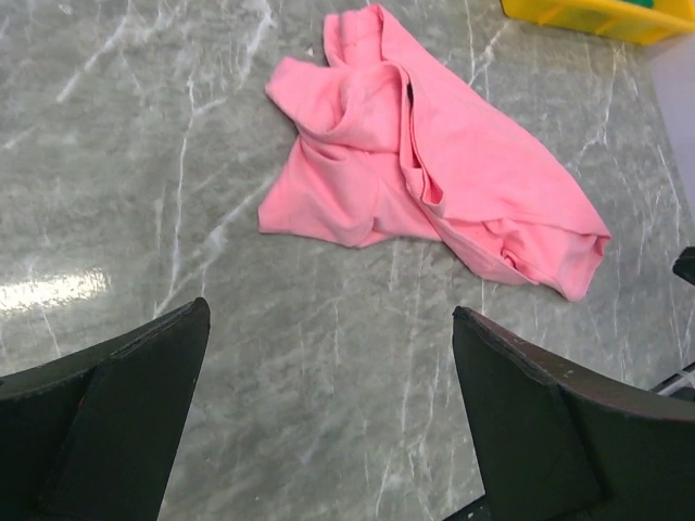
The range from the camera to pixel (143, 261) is 27.8 centimetres.
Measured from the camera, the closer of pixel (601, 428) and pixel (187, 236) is pixel (601, 428).
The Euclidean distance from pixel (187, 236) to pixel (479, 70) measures 36.7 centimetres.
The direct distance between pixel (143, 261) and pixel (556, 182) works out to 40.1 centimetres.
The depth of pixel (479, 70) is 46.7 centimetres.
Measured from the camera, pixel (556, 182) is 44.6 centimetres away.
